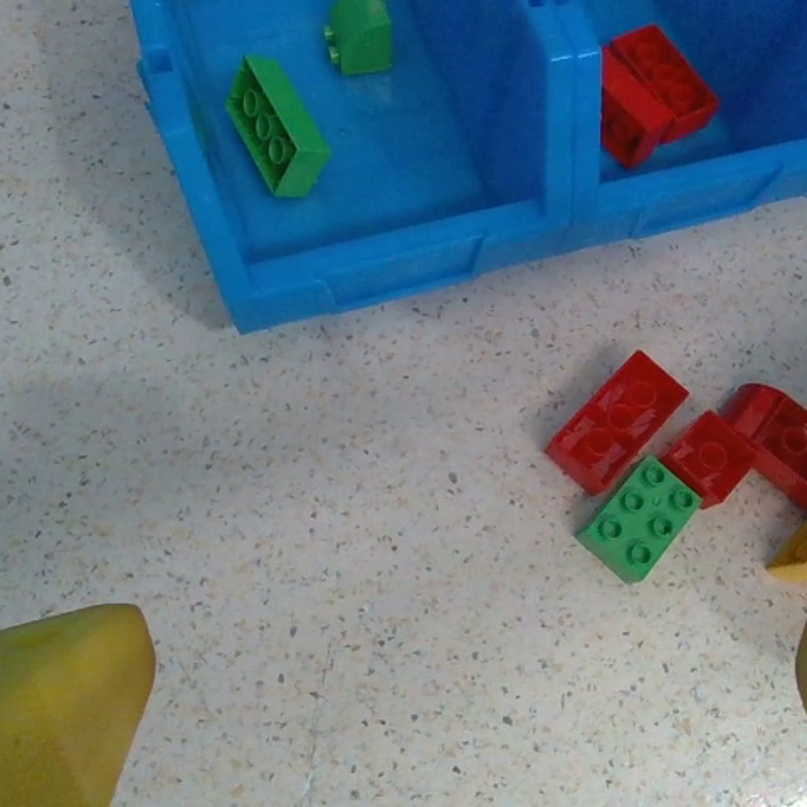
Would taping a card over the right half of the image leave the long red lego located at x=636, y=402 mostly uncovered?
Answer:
No
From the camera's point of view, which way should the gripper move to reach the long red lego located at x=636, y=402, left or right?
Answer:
Right
